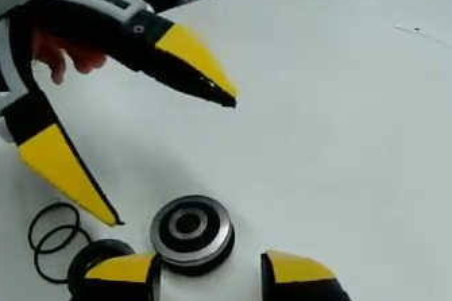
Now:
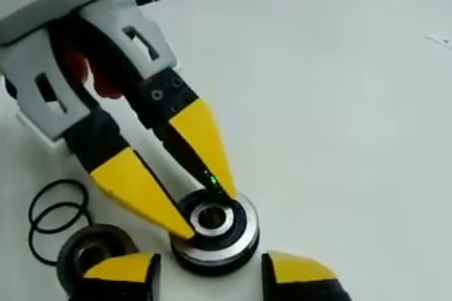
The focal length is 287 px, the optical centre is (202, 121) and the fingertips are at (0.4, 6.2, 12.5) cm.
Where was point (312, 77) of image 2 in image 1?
[285, 80]
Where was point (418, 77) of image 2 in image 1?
[392, 67]
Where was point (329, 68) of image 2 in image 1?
[302, 69]
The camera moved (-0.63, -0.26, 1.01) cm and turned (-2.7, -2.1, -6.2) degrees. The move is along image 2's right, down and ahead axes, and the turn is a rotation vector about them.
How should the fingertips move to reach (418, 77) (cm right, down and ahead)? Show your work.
In image 1: (392, 67)
Lens distortion: too large to triangulate
Depth by eye ~ 23.3 cm
Right of the camera ~ 22.5 cm
Down from the camera ~ -4.6 cm
Offset = (right, down, depth) - fingertips = (22.5, -4.6, 23.3) - (0.4, 6.2, 12.5) = (22.1, -10.8, 10.8) cm
Is that point where the fingertips would close? no
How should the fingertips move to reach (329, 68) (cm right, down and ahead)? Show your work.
In image 1: (302, 69)
Lens distortion: too large to triangulate
Depth by eye ~ 26.0 cm
Right of the camera ~ 12.6 cm
Down from the camera ~ -5.3 cm
Offset = (right, down, depth) - fingertips = (12.6, -5.3, 26.0) - (0.4, 6.2, 12.5) = (12.2, -11.5, 13.5) cm
Is that point where the fingertips would close? no
